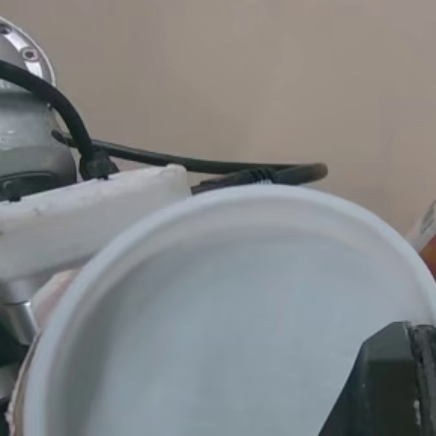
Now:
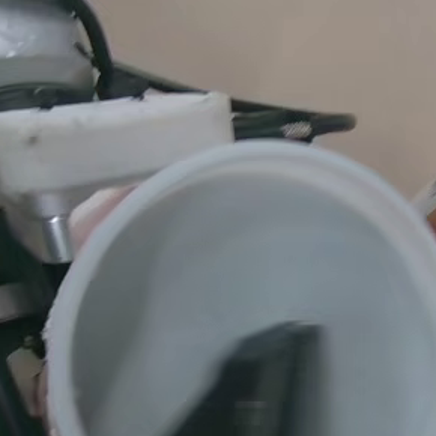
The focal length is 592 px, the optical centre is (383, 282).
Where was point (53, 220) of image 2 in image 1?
[27, 303]
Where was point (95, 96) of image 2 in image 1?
[78, 177]
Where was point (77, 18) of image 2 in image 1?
[52, 109]
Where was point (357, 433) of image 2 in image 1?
out of view
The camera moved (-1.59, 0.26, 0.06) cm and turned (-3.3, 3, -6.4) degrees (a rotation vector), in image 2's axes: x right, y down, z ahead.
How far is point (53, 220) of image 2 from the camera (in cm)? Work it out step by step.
Match in image 1: (27, 303)
Lens distortion: too large to triangulate
Depth by eye ≈ 12.5 cm
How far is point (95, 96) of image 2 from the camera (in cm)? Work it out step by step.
Match in image 1: (78, 177)
Lens distortion: small
Corrected for the turn = (78, 177) rotated by (3.3, -3, 6.4) degrees = (49, 101)
Disparity in x = 49 − 95 = -46 px
Pixels from centre = 49 − 383 = -334 px
Depth = (focal length × move right − pixels from centre × move ahead) ÷ disparity = (592 × (-1.59) − (-334) × 0.06) ÷ (-46) = (-941.28 − (-20.04)) ÷ (-46) = -921.24 ÷ (-46) = 20.0 cm
